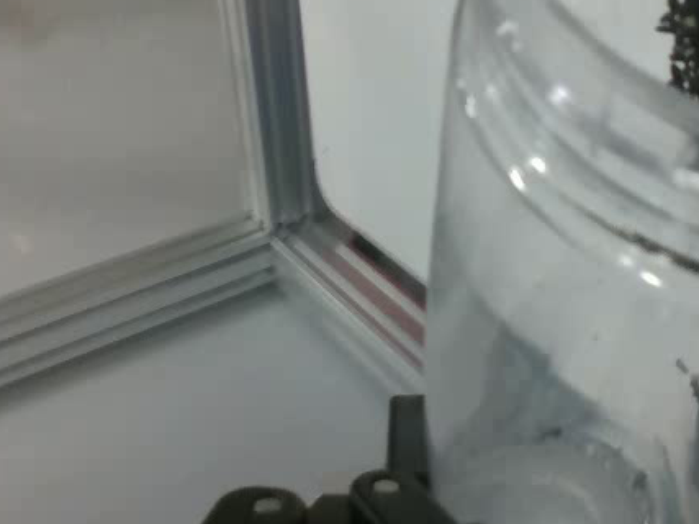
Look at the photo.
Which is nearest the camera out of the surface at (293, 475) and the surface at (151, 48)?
the surface at (293, 475)

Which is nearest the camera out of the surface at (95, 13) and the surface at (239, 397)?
the surface at (239, 397)

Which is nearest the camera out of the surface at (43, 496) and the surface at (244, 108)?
the surface at (43, 496)

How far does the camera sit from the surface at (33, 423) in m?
about 0.922 meters

